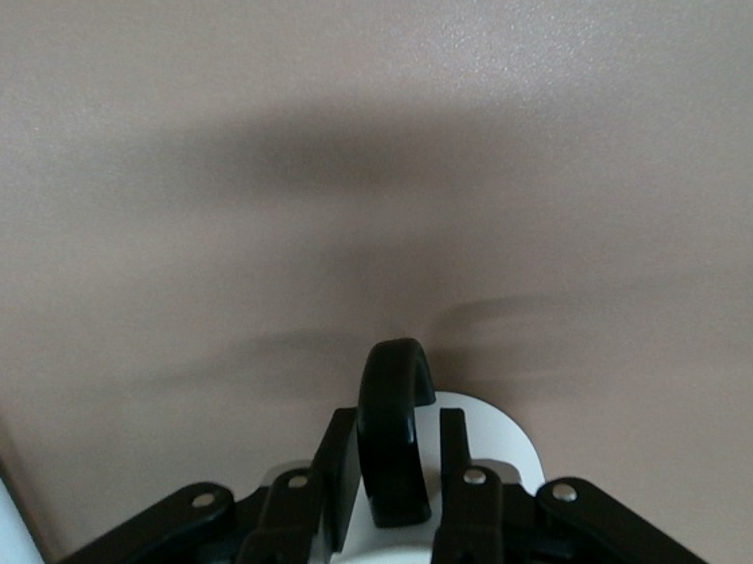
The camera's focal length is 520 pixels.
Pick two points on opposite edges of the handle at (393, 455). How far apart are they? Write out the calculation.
True size ≈ 5.2 cm
Opposite edges: (389, 527), (400, 338)
Size in the image = √((400 - 389)² + (527 - 338)²) = 189 px
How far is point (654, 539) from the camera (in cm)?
9.4
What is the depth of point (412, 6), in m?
0.172
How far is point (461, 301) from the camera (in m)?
0.201
